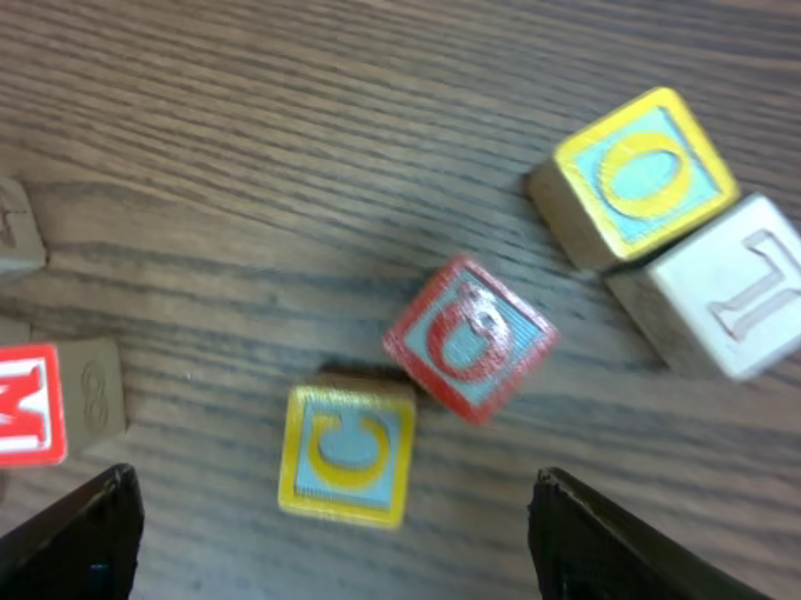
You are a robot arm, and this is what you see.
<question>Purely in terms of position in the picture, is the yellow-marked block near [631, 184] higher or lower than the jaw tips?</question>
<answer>higher</answer>
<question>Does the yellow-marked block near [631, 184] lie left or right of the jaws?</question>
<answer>right</answer>
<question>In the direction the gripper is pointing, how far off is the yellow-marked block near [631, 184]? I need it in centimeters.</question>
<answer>~4.5 cm</answer>
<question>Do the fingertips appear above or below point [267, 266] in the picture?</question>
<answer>below</answer>
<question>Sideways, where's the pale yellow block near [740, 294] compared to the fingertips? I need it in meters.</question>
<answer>right: 0.086 m</answer>
